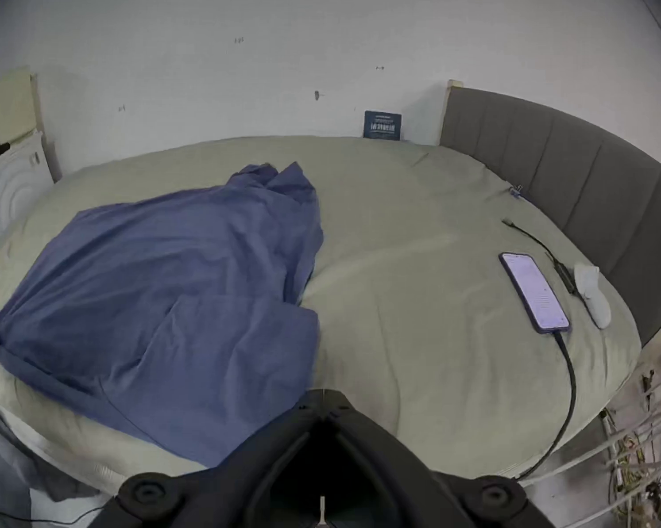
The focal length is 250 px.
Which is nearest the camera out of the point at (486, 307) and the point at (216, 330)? The point at (216, 330).
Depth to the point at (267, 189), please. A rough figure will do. Around 44 cm.
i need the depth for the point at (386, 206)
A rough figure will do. Around 47 cm.
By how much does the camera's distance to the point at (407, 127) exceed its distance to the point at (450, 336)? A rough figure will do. Around 82 cm.
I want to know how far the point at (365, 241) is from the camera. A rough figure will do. Around 38 cm.
